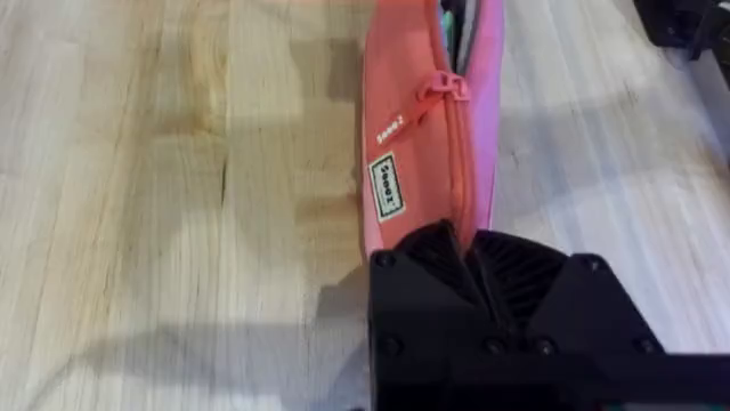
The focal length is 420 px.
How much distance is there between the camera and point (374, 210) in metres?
0.23

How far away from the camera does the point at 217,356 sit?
22.9 centimetres

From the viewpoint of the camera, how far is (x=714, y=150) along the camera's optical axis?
0.36 metres

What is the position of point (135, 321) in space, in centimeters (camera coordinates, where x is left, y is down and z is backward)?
(12.4, 6.1, -22.8)

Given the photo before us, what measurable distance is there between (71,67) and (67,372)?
19.5cm

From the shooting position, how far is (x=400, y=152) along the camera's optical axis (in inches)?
8.51

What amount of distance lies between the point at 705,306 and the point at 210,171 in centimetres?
35.8

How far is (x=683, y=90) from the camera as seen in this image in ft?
1.25

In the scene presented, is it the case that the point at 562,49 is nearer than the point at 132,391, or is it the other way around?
the point at 132,391

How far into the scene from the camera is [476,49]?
208mm

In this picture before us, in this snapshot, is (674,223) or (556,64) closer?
(674,223)

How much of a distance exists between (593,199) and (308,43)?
0.25 m

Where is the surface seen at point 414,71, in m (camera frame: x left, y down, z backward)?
(-0.027, -0.071, -0.212)

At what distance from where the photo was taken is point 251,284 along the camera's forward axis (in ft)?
0.81

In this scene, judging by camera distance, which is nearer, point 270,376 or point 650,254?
point 270,376

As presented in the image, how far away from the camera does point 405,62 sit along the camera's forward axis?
217mm

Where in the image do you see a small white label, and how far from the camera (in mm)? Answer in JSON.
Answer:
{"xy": [388, 186], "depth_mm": 219}

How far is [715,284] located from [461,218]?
25.1cm
